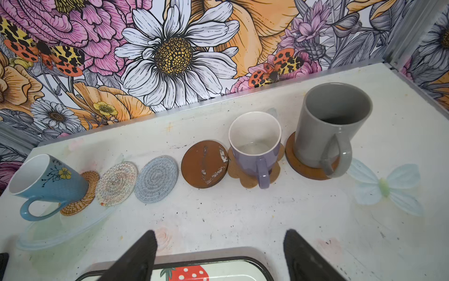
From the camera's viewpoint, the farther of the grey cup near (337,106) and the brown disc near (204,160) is the brown disc.
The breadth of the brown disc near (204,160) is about 0.108 metres.
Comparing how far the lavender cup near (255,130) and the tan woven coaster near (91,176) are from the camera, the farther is the tan woven coaster.
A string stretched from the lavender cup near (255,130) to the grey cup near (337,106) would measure 0.137 metres.
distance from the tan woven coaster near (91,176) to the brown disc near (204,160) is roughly 0.318 metres
